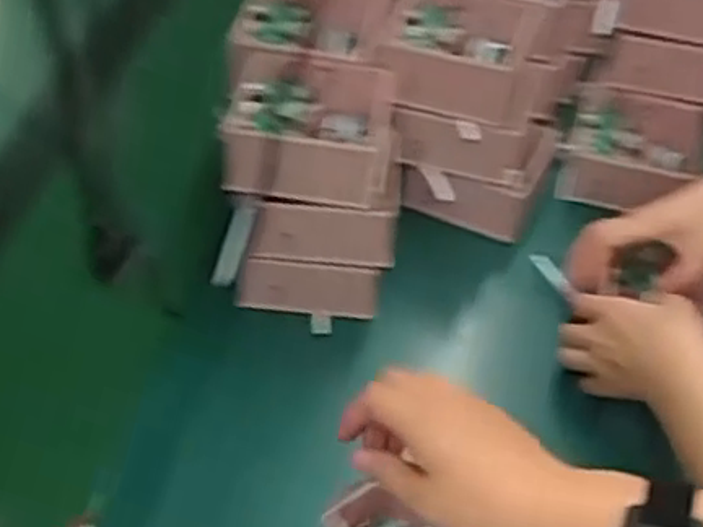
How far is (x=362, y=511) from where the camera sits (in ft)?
1.876

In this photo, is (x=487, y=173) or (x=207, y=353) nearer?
(x=207, y=353)

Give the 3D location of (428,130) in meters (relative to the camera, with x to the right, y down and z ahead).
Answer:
(0.060, -0.101, 0.773)

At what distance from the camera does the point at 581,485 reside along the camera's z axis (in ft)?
1.441

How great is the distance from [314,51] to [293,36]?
32 millimetres

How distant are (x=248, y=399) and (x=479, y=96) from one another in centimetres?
28.2

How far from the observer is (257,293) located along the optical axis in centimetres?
72.7

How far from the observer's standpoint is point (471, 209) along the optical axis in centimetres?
80.5

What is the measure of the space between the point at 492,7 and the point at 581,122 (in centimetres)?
15.2

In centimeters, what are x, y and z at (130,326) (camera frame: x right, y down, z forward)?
(-15.5, 4.4, 68.6)

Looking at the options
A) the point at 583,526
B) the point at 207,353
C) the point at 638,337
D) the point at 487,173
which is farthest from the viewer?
the point at 487,173

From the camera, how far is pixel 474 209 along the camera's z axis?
806mm

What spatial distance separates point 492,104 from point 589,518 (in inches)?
15.52

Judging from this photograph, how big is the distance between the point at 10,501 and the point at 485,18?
508 mm

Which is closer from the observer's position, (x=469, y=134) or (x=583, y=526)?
(x=583, y=526)

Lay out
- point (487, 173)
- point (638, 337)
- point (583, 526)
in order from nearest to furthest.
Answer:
point (583, 526)
point (638, 337)
point (487, 173)

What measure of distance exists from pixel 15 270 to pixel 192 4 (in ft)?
2.179

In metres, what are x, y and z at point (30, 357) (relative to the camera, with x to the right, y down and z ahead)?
(-0.219, 0.064, 0.662)

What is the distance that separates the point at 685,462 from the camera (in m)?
0.607

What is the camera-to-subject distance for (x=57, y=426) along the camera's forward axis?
657mm

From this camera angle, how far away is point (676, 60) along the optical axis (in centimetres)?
86.4

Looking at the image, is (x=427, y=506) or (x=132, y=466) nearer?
(x=427, y=506)

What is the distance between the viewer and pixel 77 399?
0.668 m
